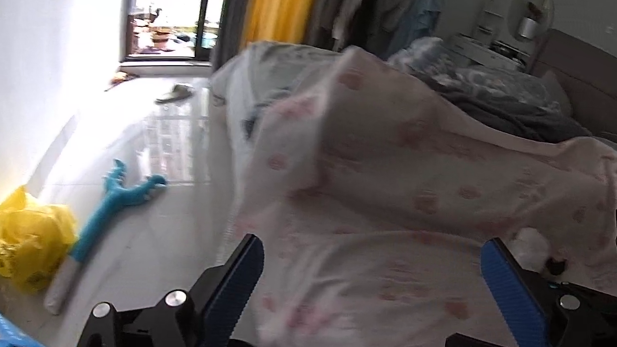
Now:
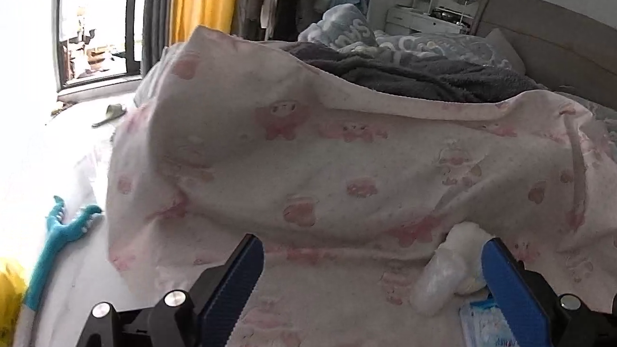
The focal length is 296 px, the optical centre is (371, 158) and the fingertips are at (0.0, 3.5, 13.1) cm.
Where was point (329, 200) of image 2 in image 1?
[447, 197]
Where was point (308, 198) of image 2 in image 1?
[434, 194]
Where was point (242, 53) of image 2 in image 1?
[392, 77]
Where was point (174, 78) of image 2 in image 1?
[342, 86]
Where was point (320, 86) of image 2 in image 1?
[442, 113]
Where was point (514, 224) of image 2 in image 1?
[560, 235]
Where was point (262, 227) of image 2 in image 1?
[391, 211]
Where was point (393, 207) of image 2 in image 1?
[487, 208]
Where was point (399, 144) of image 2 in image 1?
[493, 165]
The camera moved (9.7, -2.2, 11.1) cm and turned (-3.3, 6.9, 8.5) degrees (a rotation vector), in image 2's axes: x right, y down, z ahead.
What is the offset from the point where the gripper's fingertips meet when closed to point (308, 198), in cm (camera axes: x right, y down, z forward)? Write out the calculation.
In image 1: (434, 194)
Lens distortion: small
With the camera's turn undone = (434, 194) rotated by (3.3, -6.9, -8.5) degrees = (401, 169)
Shift in x = 401 − 308 = 93 px
Pixels from centre = 401 − 371 = 30 px
Depth = (focal length × move right − pixels from centre × move ahead) ÷ shift = (296 × 9.7 − 30 × 11.1) ÷ 93 = (2871.2 − 333) ÷ 93 = 2538.2 ÷ 93 = 27.3 cm
Right of the camera ≈ -6.0 cm
Down from the camera ≈ 3.7 cm
Offset = (right, down, depth) − fingertips = (-6.0, 3.7, 27.3) − (0.0, 3.5, 13.1) = (-6.0, 0.2, 14.2) cm
Is that point where the fingertips would close? no
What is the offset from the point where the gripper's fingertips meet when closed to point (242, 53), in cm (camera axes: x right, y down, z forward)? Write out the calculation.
In image 1: (392, 77)
Lens distortion: too large to triangulate
Depth by eye ≈ 27.1 cm
Right of the camera ≈ -13.4 cm
Down from the camera ≈ -10.9 cm
Offset = (right, down, depth) − fingertips = (-13.4, -10.9, 27.1) − (0.0, 3.5, 13.1) = (-13.4, -14.4, 14.0) cm
Is that point where the fingertips would close? no
